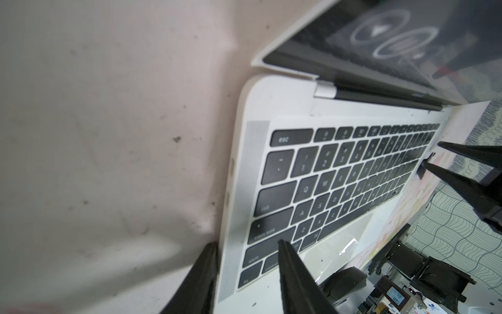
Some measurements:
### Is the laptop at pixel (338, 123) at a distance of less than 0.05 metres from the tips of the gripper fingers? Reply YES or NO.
NO

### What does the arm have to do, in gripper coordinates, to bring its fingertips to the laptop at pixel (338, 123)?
right by 0.047 metres, up by 0.060 metres, forward by 0.024 metres

